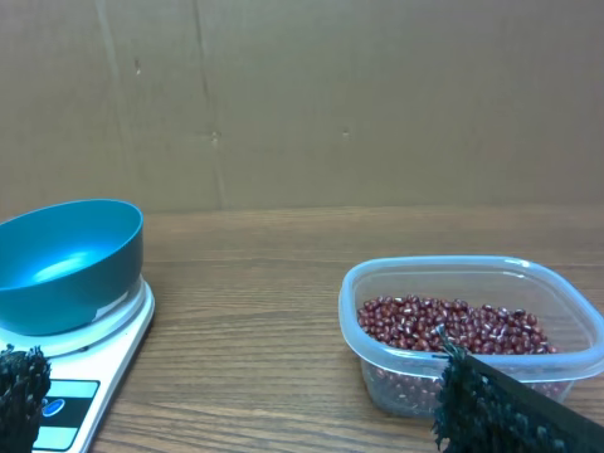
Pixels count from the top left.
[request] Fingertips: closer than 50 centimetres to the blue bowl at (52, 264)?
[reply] Yes.
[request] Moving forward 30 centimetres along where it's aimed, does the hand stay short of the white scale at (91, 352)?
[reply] No.
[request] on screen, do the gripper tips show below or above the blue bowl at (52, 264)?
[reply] Below.
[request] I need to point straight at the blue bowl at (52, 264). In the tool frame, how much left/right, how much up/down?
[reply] Left: 21.3 centimetres / down: 14.9 centimetres.
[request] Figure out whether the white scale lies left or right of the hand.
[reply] Left.
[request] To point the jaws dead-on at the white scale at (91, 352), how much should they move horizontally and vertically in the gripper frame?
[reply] Left: 13.4 centimetres / down: 16.9 centimetres.
